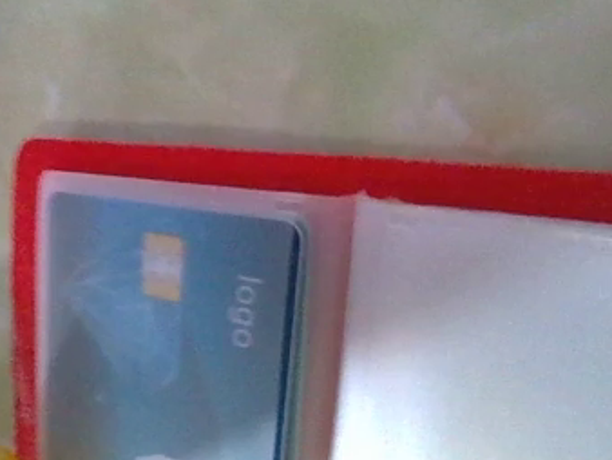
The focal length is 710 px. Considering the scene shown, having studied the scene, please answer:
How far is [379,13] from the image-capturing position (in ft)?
0.356

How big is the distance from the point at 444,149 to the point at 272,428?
49 millimetres

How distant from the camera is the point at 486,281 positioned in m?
0.094

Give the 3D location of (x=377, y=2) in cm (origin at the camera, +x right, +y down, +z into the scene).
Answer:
(1.0, -3.3, 10.9)

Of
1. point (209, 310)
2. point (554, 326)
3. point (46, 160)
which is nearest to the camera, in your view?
point (554, 326)

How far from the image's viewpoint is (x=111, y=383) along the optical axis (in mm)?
124

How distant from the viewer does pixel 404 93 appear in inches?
4.22

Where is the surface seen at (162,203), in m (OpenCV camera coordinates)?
(-0.024, -0.004, 0.117)

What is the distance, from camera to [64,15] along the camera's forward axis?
0.139 metres

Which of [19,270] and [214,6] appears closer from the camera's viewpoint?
[214,6]

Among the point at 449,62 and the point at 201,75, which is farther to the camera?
the point at 201,75

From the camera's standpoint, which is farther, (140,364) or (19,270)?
(19,270)

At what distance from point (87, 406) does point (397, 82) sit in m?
0.079

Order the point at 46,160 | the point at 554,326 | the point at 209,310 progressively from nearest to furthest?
the point at 554,326
the point at 209,310
the point at 46,160

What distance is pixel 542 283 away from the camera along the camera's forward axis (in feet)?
0.296

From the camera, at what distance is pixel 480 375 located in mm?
94

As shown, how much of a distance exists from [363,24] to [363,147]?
0.059ft

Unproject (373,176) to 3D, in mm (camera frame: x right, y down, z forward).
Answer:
(10, -8, 108)

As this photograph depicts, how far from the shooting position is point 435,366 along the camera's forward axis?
0.320ft

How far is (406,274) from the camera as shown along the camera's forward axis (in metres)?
0.099

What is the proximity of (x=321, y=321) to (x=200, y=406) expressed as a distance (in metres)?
0.027

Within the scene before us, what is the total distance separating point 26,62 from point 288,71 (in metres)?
0.063

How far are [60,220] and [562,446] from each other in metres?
0.092
